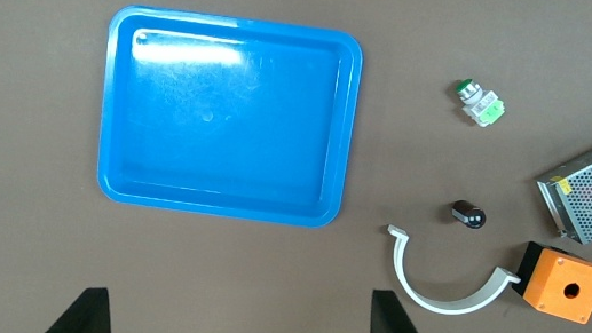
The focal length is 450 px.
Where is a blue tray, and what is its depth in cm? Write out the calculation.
Position in the image: (227, 111)
Edge pixels: (103, 100), (350, 132)
Apparent size = √((350 - 103)² + (132 - 100)²) = 249 px
Physical size ≈ 33.0 cm
Distance from the camera = focal length · physical size / apparent size = 450 · 33.0 / 249 = 59.6 cm
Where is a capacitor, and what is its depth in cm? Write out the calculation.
Position in the image: (466, 212)
Edge pixels: (452, 205), (483, 223)
Apparent size = √((483 - 452)² + (223 - 205)²) = 36 px
Physical size ≈ 4.7 cm
Distance from the camera = focal length · physical size / apparent size = 450 · 4.7 / 36 = 58.8 cm
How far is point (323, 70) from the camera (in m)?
0.604
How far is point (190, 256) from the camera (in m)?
0.642
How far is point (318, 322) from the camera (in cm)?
65.4
